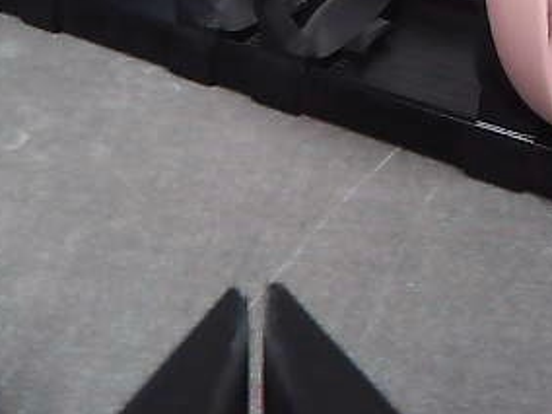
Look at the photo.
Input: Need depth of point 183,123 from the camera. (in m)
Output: 0.374 meters.
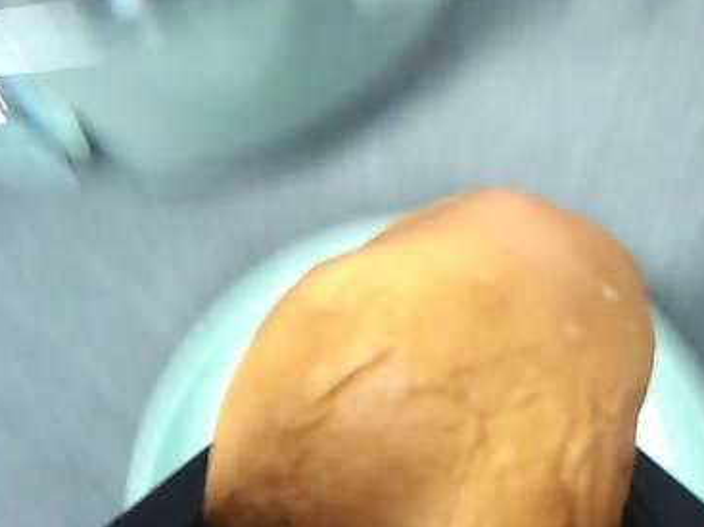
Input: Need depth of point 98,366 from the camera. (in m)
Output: 0.346 meters.
